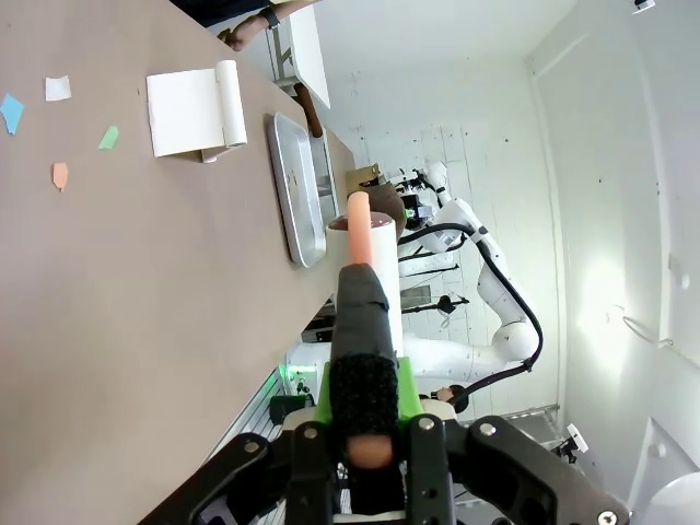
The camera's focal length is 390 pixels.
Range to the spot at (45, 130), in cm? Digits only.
23
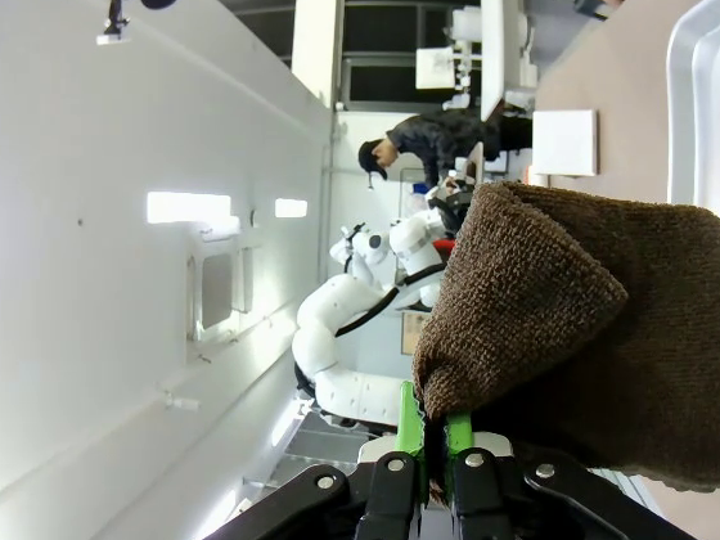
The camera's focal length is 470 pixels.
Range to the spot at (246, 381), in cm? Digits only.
393
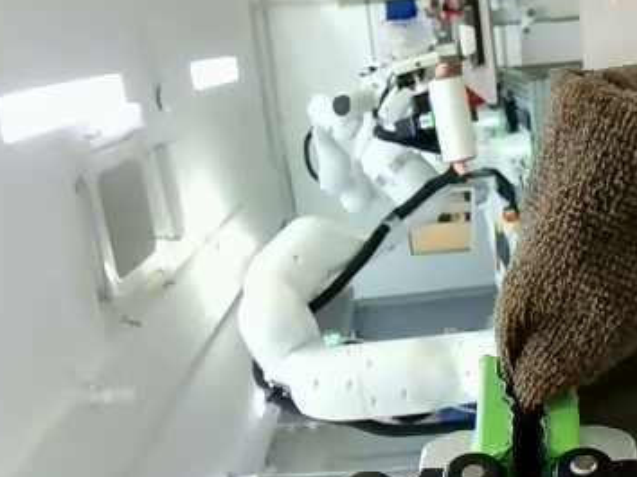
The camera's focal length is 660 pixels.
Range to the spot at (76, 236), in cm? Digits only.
271
